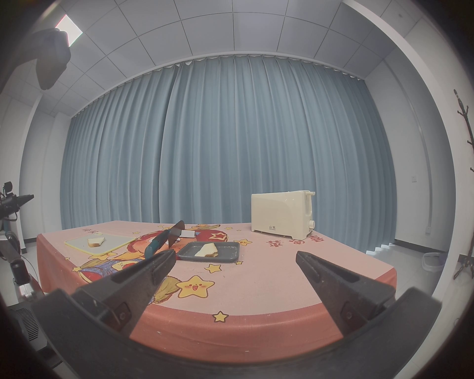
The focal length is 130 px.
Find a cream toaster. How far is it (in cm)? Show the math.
Position in the image: (284, 213)
Edge pixels: (283, 192), (283, 235)
Apparent span = 235 - 192 = 43 px
Real span: about 14.7 cm
Distance from the camera = focal length * real span / apparent span = 130 * 14.7 / 43 = 44.4 cm
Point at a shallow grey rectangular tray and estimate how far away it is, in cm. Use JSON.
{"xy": [227, 250], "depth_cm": 33.8}
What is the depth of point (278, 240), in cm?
39.7
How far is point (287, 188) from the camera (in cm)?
119.8
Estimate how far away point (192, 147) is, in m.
1.26
